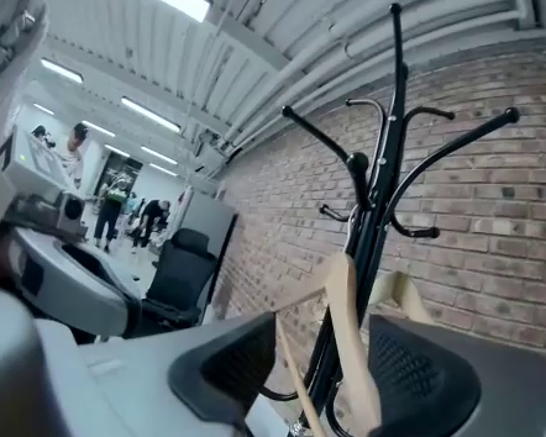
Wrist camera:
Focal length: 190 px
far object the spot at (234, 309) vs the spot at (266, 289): the spot at (234, 309)
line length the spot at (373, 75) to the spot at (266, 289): 1.61 m
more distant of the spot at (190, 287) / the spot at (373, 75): the spot at (190, 287)
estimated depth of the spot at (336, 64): 0.98 m
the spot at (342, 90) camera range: 1.22 m
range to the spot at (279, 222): 1.31 m
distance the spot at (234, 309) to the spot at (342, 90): 1.95 m
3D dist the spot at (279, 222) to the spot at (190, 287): 0.87 m
